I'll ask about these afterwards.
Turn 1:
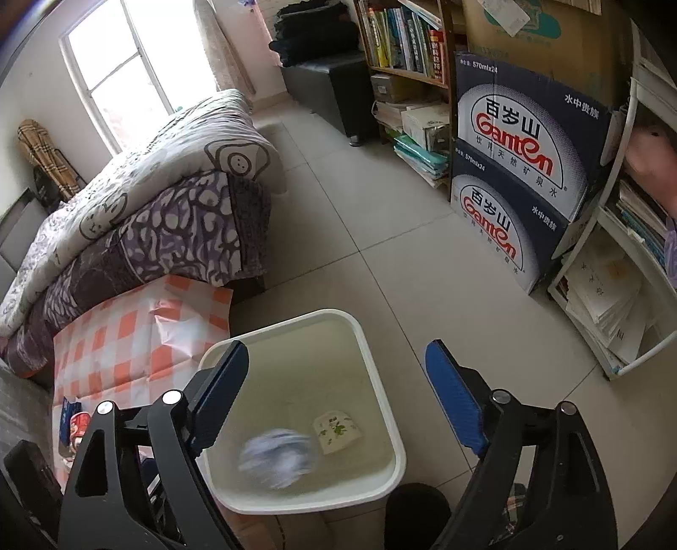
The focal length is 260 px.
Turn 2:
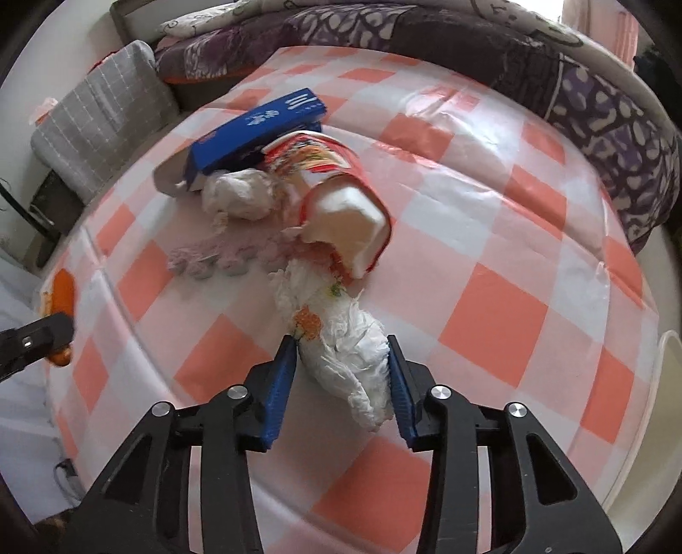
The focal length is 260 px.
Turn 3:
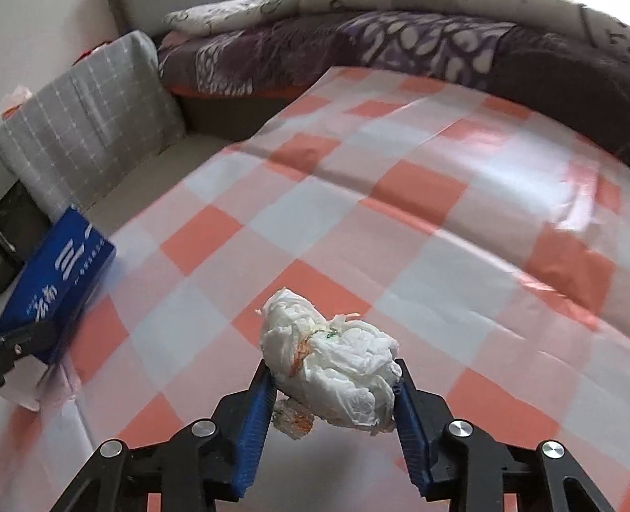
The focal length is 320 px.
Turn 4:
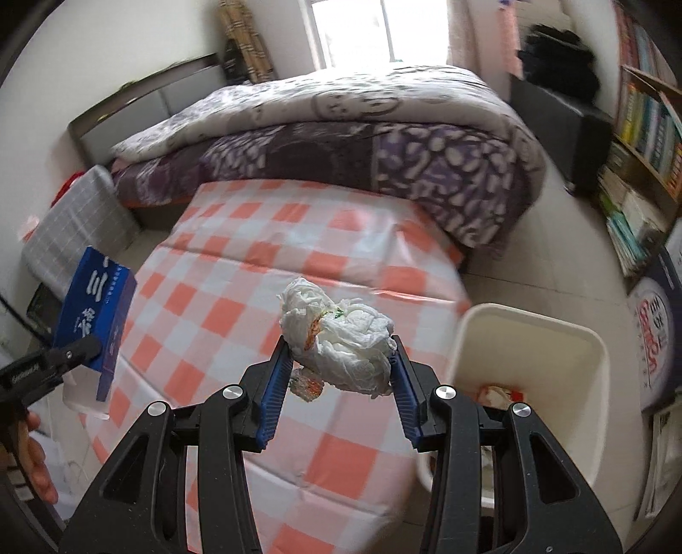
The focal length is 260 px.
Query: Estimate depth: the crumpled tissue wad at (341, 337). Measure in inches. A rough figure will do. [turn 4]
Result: 4
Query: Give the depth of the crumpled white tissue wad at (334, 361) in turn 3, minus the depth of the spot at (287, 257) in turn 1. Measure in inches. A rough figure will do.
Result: -26
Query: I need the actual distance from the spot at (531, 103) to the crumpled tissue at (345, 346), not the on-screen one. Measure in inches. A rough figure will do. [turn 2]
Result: 16
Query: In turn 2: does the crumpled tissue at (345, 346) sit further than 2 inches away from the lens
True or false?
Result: True
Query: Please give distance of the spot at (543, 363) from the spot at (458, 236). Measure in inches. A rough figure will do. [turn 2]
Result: 4
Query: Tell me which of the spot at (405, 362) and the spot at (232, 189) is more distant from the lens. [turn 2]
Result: spot at (232, 189)
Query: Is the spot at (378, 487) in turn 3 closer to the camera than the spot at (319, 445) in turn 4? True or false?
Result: True
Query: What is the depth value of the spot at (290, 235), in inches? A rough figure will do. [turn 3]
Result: 8
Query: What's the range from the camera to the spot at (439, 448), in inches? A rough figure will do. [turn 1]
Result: 15
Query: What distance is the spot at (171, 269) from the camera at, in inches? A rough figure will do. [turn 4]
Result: 17
